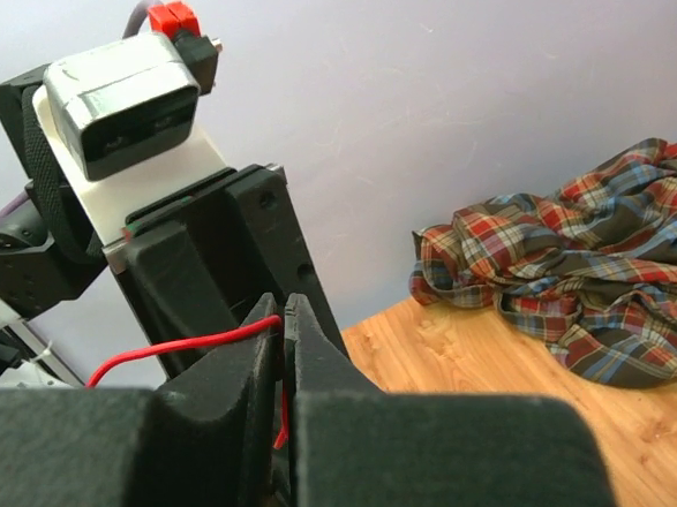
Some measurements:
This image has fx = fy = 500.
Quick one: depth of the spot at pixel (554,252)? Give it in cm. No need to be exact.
58 cm
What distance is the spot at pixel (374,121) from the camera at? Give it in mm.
647 mm
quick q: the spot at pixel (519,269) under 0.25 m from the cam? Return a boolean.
false
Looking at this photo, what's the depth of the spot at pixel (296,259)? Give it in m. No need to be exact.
0.19 m
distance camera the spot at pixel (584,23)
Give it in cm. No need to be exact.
65 cm
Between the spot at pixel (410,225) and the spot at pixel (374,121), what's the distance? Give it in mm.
162 mm
